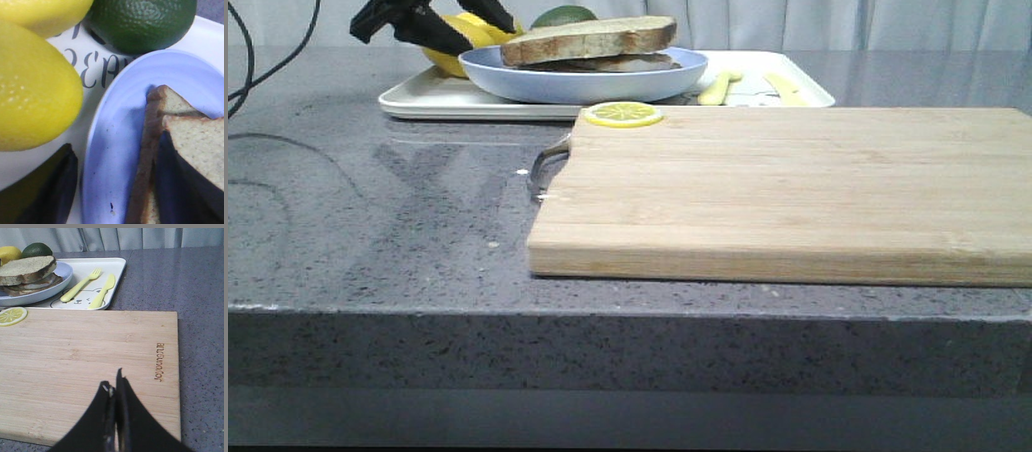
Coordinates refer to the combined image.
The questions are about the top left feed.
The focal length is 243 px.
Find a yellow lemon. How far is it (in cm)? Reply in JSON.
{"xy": [13, 89], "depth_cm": 8.4}
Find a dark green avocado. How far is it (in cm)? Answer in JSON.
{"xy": [141, 22], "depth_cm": 16.3}
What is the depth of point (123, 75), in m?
0.166
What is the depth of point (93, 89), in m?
0.181
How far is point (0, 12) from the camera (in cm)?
10.5
